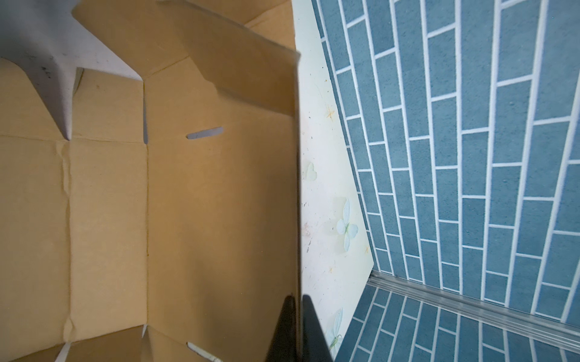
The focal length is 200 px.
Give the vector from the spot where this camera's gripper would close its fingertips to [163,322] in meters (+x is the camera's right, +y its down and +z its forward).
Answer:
(-0.111, 0.056, 0.080)

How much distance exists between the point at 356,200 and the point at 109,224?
49.0 cm

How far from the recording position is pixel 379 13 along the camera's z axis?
0.344 meters

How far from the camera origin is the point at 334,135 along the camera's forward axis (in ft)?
1.491

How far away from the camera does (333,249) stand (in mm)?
459

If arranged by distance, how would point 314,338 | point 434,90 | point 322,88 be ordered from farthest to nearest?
point 322,88, point 434,90, point 314,338

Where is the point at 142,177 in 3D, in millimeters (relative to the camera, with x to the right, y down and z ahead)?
(-139, -10, 186)

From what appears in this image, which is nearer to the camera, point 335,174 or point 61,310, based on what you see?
point 61,310

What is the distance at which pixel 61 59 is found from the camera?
153 mm

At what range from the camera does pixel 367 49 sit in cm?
38.0

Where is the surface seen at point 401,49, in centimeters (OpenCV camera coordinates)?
(18.2, -22.5, 35.1)

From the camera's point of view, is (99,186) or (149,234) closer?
(99,186)

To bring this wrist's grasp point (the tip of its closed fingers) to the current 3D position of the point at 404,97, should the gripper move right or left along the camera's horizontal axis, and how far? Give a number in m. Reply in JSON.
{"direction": "right", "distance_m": 0.206}

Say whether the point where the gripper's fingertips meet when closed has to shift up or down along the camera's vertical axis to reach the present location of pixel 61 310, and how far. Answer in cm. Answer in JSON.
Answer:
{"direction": "down", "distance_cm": 3.2}

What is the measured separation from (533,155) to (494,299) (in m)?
0.352

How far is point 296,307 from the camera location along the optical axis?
8.4 cm

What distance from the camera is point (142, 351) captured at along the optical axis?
6.62 inches

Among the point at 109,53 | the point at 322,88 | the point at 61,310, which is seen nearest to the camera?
the point at 61,310

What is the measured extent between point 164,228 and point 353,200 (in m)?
0.444

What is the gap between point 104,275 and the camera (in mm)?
166

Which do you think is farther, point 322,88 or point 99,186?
point 322,88

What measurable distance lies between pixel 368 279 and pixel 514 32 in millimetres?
622

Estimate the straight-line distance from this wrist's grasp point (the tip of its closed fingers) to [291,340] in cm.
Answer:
2.7

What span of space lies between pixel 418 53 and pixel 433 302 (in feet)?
1.881

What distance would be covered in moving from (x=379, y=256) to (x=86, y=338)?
2.102ft

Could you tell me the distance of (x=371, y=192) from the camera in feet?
1.747

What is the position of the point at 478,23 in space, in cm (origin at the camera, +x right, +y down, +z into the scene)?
(25.7, -21.9, 28.7)
